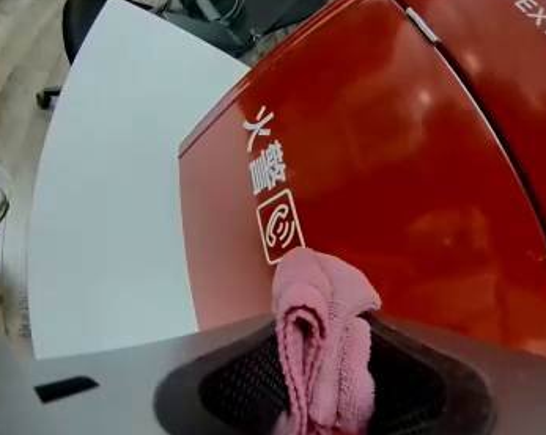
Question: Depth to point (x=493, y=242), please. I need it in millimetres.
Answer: 77 mm

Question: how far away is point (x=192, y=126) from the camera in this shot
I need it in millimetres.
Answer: 367 mm

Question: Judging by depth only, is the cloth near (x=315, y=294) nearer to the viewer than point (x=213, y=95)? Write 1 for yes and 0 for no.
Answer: 1

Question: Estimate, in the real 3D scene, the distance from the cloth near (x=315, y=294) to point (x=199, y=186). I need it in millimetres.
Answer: 205 mm

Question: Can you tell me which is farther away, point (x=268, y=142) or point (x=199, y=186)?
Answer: point (x=199, y=186)

